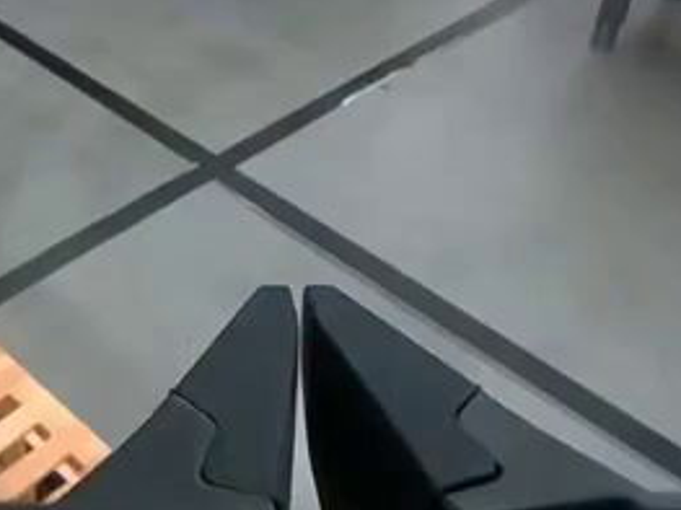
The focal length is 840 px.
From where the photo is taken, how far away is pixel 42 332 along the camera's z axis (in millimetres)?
1740

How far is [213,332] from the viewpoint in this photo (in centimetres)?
180.3

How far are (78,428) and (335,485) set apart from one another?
0.38 metres

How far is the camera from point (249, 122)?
2.38 metres

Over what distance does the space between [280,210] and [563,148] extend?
858 millimetres

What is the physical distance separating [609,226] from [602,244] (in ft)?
0.26

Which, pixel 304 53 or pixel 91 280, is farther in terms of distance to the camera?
pixel 304 53

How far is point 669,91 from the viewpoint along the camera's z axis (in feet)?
8.89

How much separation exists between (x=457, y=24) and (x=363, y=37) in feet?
1.17

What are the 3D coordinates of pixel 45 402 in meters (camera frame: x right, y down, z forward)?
(-0.161, 0.080, 0.448)

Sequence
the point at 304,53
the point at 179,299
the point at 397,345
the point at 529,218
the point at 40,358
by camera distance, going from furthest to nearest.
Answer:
the point at 304,53, the point at 529,218, the point at 179,299, the point at 40,358, the point at 397,345

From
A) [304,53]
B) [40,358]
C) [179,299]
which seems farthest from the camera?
[304,53]

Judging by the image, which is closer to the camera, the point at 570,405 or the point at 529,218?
the point at 570,405

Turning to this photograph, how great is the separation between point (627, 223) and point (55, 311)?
142.3 centimetres

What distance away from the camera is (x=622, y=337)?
1.95 meters

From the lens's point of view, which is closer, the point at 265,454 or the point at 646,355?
the point at 265,454

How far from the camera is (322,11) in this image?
2.90 metres

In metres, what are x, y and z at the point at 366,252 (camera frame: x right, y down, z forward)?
(0.054, -0.009, 2.047)

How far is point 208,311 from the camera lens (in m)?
1.84

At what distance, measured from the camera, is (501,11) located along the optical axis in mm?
3013

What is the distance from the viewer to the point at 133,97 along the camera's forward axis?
7.890 ft

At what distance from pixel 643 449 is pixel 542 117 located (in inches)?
44.45

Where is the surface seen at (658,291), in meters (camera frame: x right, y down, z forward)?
(0.724, 0.078, 2.062)
